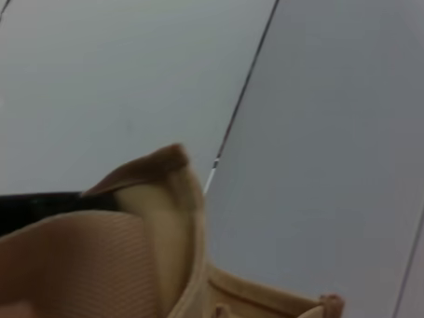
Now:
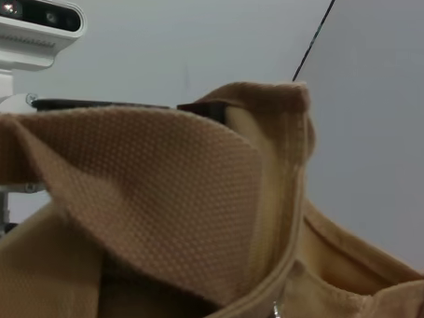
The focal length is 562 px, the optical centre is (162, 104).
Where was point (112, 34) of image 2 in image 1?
[43, 90]
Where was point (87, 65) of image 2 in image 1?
[19, 123]
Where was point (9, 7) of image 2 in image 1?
out of view
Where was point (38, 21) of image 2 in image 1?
out of view
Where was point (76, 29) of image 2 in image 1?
out of view
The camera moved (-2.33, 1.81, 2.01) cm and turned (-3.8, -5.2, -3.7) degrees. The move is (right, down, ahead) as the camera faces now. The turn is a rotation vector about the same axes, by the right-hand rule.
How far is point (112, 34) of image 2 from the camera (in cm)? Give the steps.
Same point in image 1: (43, 90)
Lens distortion: small
With the camera's turn undone = (43, 90) rotated by (3.8, 5.2, 3.7) degrees = (97, 47)
Disparity in x = 97 - 112 = -15 px
Pixels from centre = 97 - 162 = -65 px
Depth = (focal length * move right - pixels from centre * move ahead) / disparity = (562 * (-2.33) - (-65) * 2.01) / (-15) = (-1309.46 - (-130.65)) / (-15) = -1178.81 / (-15) = 78.6 cm
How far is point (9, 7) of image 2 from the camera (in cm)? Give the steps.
Same point in image 1: out of view, so can't triangulate
Estimated depth: about 33.0 cm
